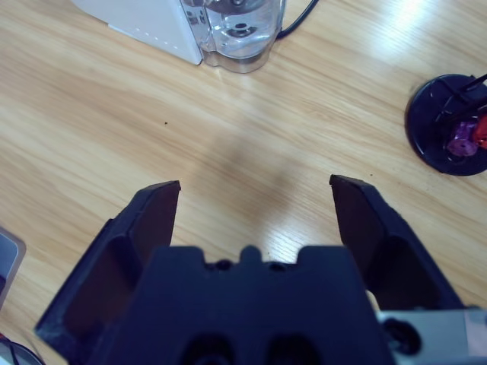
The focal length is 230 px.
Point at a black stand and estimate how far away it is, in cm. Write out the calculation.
Location: (452, 99)
Endpoints: (446, 74), (446, 172)
Span in pixels = 172 − 74 = 98 px
True span ≈ 10.7 cm
Depth = focal length × true span ÷ span in pixels = 230 × 10.7 ÷ 98 = 25.1 cm
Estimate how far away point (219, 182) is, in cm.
24.6
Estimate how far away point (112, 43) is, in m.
0.26
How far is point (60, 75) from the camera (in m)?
0.26
